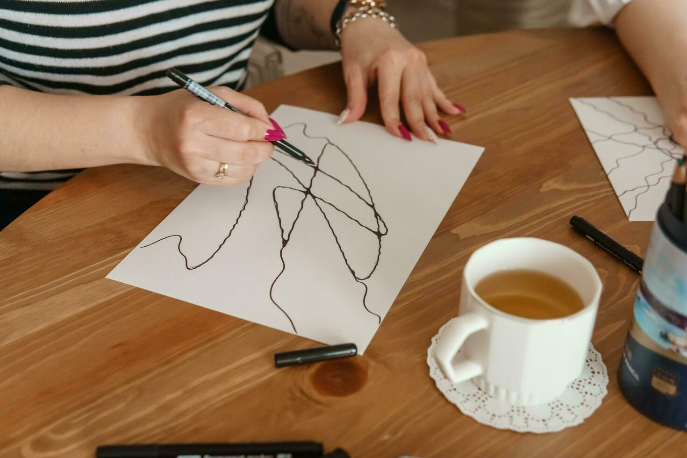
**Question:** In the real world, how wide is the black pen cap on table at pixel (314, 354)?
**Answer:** 1.0 cm.

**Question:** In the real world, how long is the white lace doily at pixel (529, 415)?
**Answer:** 11.1 cm.

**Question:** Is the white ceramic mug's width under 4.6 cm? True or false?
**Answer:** False.

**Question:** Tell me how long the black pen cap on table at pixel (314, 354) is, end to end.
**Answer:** 6.0 cm.

